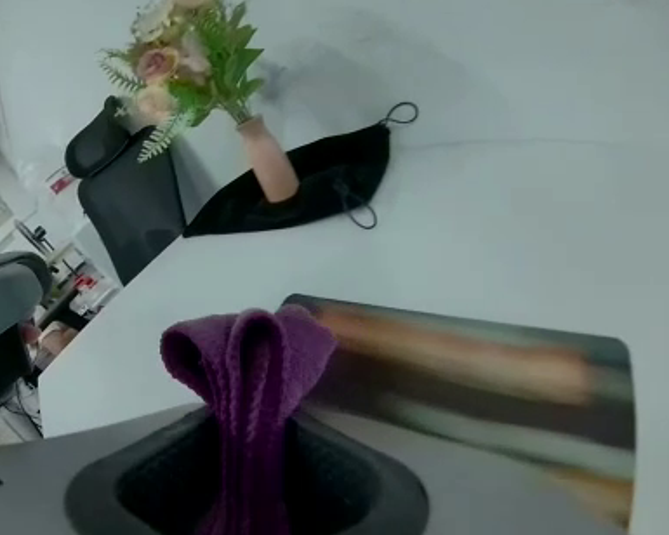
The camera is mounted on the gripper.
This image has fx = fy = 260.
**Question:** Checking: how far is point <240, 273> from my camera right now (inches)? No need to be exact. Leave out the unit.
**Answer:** 11

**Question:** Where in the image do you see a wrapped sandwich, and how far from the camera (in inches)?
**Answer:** no wrapped sandwich in view

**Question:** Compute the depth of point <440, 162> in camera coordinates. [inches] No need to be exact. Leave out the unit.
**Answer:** 13

